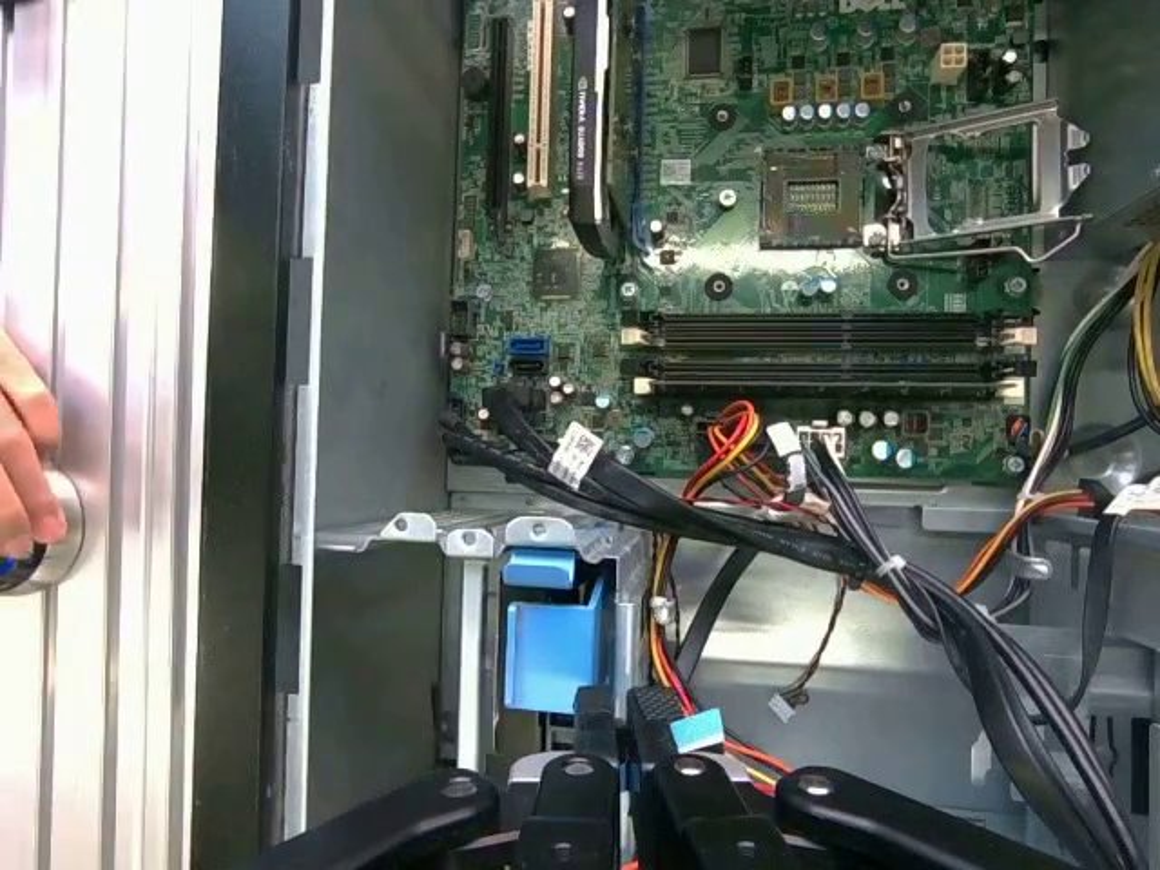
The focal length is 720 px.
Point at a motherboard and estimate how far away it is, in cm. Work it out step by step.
Pixel: (695, 225)
Opposite edges: (457, 232), (1032, 243)
Span in the image = √((1032 − 457)² + (243 − 232)²) = 575 px
Real span ≈ 23.9 cm
Depth = focal length × real span / span in the image = 720 × 23.9 / 575 = 29.9 cm
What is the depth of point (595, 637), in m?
0.177
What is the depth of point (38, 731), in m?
0.390
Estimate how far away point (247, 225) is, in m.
0.176
